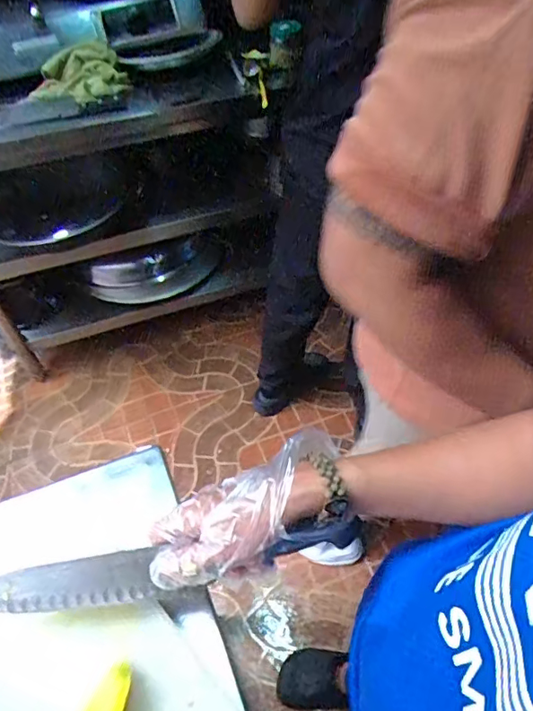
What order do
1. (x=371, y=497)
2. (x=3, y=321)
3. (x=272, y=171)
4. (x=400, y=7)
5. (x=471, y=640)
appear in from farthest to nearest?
(x=3, y=321) → (x=272, y=171) → (x=371, y=497) → (x=400, y=7) → (x=471, y=640)

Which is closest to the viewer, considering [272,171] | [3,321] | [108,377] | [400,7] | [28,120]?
[400,7]

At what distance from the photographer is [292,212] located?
1.201 metres

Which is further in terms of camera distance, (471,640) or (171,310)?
(171,310)

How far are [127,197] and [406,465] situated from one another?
1014 mm

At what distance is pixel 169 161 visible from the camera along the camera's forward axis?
1.062 metres

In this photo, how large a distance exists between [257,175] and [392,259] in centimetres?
80.7

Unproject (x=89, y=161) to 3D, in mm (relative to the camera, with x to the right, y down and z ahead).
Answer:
(-371, -407, 1074)

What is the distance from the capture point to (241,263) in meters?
1.392

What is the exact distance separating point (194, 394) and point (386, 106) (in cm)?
122.1

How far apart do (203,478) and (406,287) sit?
1045 mm

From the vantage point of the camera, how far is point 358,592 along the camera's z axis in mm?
1177

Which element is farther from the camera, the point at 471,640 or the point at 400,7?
the point at 400,7

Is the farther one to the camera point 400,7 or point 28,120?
point 28,120

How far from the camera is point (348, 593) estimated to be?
1178mm

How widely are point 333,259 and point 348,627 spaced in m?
1.031

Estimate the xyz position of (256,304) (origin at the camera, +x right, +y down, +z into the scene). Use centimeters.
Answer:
(-3.1, -15.0, 152.1)

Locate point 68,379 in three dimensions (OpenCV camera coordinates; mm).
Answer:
(-571, 69, 1479)

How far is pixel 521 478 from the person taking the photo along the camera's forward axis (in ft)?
1.137

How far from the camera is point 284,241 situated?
130.2 cm

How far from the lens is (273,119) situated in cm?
103.1

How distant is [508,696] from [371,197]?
0.930ft

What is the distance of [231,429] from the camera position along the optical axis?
142.2cm
